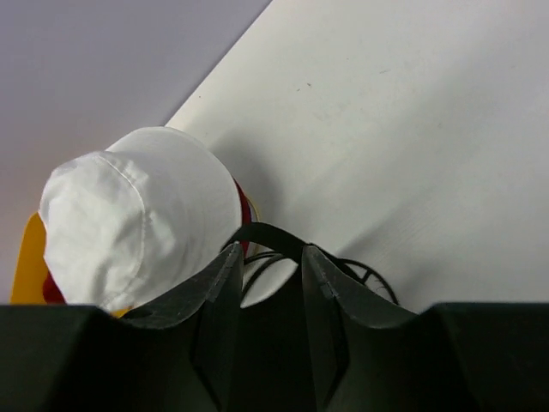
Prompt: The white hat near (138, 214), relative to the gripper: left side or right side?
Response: left

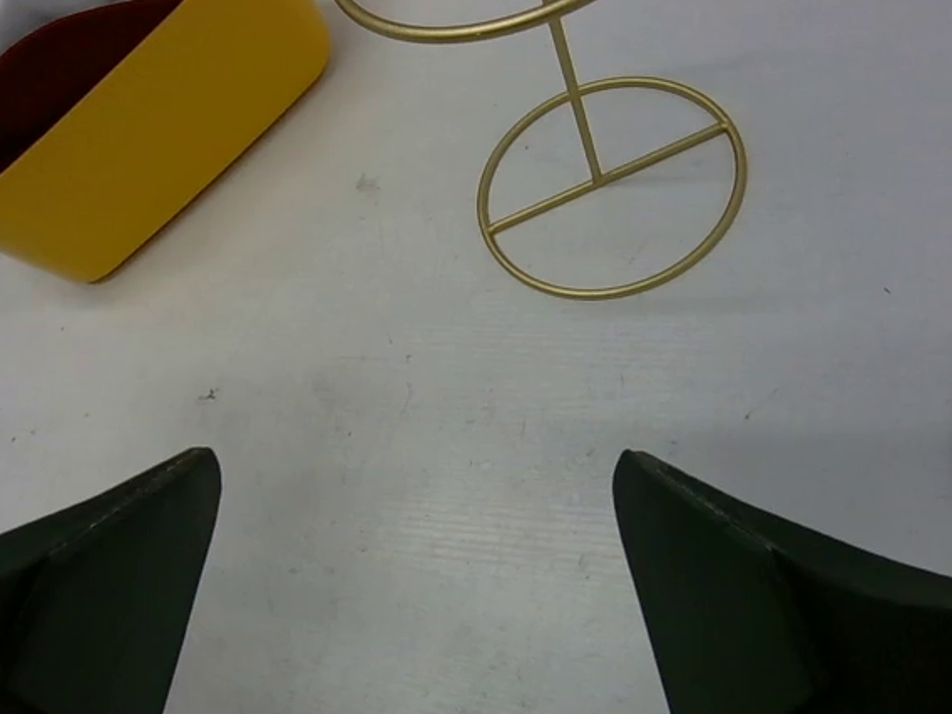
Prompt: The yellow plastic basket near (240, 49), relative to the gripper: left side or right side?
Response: left

